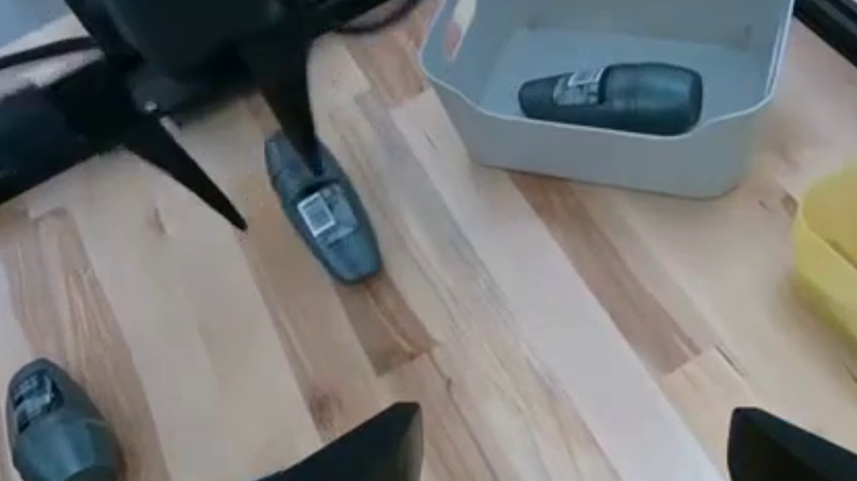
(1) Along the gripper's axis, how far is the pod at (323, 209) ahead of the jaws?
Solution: 30.7 cm
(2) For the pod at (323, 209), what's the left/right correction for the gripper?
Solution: left by 12.6 cm
